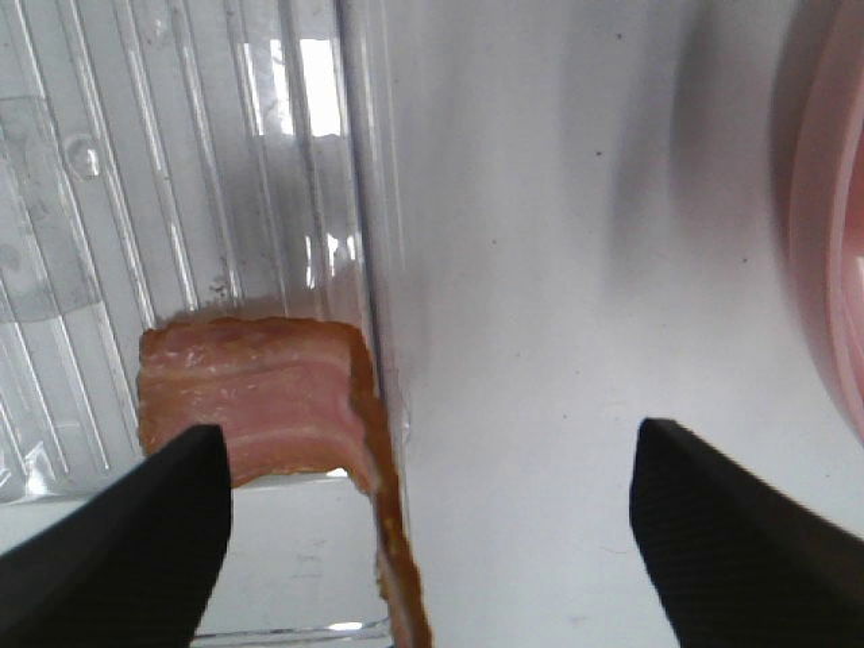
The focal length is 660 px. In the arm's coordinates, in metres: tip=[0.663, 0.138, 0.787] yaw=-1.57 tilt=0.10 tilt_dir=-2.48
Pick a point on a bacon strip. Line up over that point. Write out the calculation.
Bacon strip: pixel (286, 385)
Where the gripper would land: (414, 326)
Gap right in the picture ≈ -0.032 m
Gap up in the picture ≈ -0.011 m
Picture right, in the arm's axes = (cos(yaw), sin(yaw)) = (cos(-1.57), sin(-1.57)) = (0.001, -1.000)
Picture up, in the arm's axes = (-sin(yaw), cos(yaw)) = (1.000, 0.001)
Move = gap right * picture right + gap up * picture up = -0.032 * (0.001, -1.000) + (-0.011) * (1.000, 0.001) = (-0.011, 0.032) m
Target = tip + move = (0.663, 0.138) + (-0.011, 0.032) = (0.652, 0.170) m
Distance to move = sqrt((-0.011)^2 + 0.032^2) = 0.034 m
Lined up already (within 0.02 m)? 0.034 >= 0.02, so no
